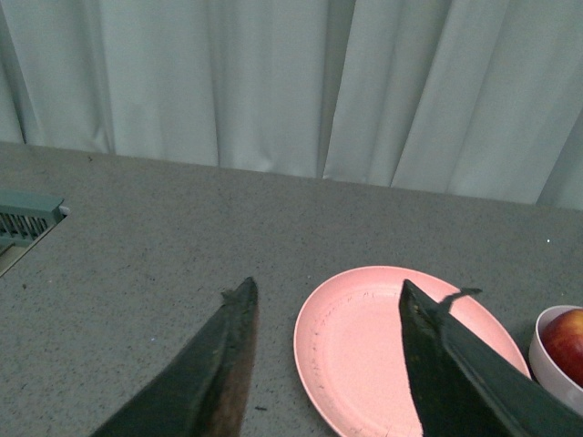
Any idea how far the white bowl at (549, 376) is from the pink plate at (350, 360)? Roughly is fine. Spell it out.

seven inches

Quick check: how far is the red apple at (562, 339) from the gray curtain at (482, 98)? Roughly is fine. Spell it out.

fifteen inches

